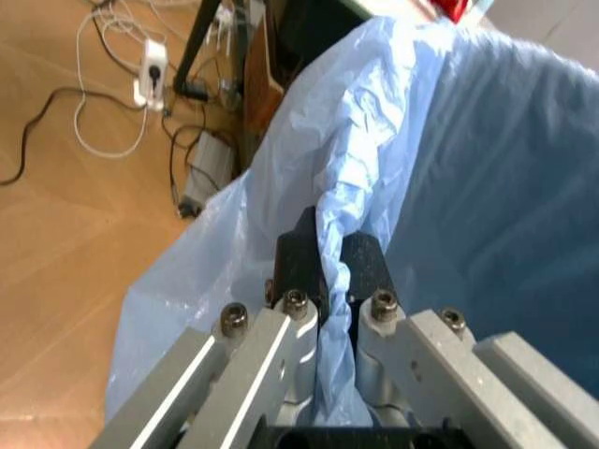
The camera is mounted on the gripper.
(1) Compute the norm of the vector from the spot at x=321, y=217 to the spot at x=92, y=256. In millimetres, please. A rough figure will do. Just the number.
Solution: 843
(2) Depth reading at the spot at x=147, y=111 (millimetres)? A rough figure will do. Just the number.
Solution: 1054
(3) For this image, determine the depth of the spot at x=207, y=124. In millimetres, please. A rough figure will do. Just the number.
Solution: 1187
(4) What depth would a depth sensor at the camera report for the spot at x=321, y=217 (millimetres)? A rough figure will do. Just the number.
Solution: 107
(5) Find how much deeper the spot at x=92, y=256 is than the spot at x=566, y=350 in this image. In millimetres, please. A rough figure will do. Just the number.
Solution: 568
